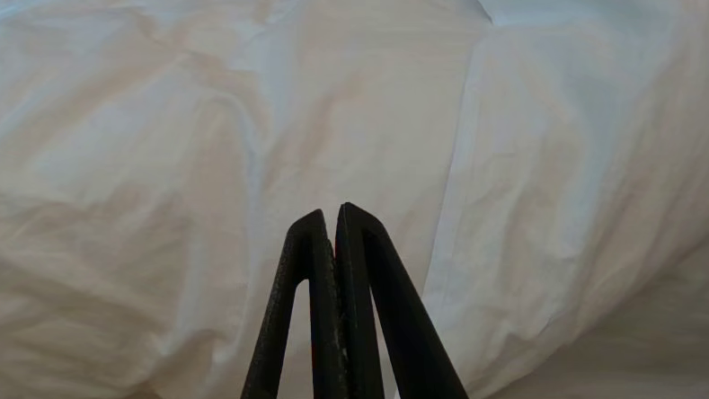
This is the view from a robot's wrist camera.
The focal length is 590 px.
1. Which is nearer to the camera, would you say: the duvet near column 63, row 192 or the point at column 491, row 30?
the duvet near column 63, row 192
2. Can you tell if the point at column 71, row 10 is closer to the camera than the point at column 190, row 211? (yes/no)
no
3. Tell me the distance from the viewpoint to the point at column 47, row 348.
388 millimeters
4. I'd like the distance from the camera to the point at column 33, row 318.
375 millimeters
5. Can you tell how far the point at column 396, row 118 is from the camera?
384 millimeters
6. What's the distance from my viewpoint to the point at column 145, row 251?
368 millimeters
